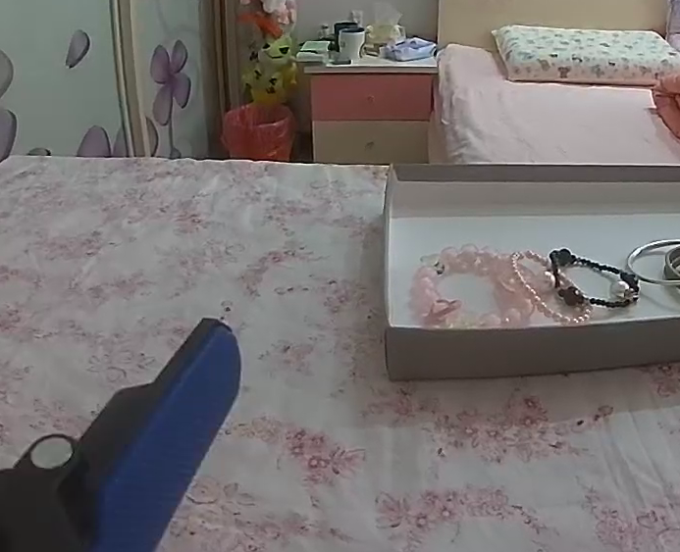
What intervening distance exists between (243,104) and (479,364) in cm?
213.5

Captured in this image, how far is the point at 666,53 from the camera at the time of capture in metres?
1.761

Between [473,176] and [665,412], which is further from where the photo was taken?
[473,176]

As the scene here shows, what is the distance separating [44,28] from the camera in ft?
3.810

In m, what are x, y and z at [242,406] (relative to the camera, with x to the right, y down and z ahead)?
(-0.051, 0.067, 0.300)

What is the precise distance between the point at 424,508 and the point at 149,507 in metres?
0.182

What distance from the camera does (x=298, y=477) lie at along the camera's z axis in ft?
0.858

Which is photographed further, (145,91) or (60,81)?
(145,91)

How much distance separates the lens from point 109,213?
48.7cm

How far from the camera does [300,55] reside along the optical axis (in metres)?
2.030

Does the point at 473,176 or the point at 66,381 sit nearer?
the point at 66,381

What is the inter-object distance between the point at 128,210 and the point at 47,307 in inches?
5.52

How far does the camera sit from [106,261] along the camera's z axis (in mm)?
420

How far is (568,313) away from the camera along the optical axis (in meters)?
0.342

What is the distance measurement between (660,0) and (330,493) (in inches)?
95.09

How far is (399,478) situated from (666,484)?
118 millimetres

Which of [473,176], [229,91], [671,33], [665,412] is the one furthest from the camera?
[229,91]

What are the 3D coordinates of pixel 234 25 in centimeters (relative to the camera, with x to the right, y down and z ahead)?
(-46.5, -98.0, 227.5)

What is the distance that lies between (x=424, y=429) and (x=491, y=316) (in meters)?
0.084

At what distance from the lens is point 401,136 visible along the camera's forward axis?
2.105 metres

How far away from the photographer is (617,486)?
0.236 meters

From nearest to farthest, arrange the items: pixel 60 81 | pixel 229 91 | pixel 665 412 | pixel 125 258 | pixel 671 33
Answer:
1. pixel 665 412
2. pixel 125 258
3. pixel 60 81
4. pixel 671 33
5. pixel 229 91

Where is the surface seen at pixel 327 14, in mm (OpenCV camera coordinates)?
(-81, -1020, 2234)
